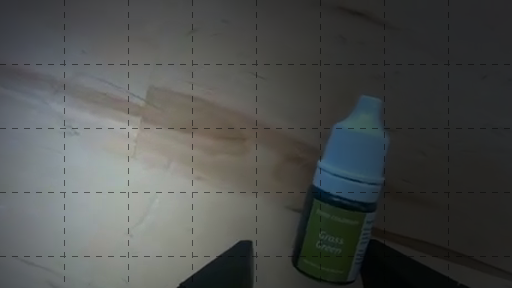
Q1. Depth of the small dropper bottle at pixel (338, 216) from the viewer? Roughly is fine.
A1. 9 cm

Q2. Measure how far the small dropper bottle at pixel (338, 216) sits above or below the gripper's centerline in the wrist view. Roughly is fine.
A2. up 2 cm

